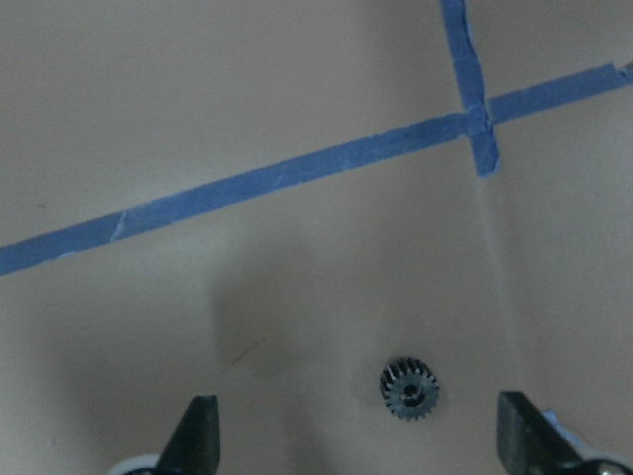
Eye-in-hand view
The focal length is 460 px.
> Hey, is the hand aimed at the small dark bearing gear to within about 10 millimeters? (yes/no)
No.
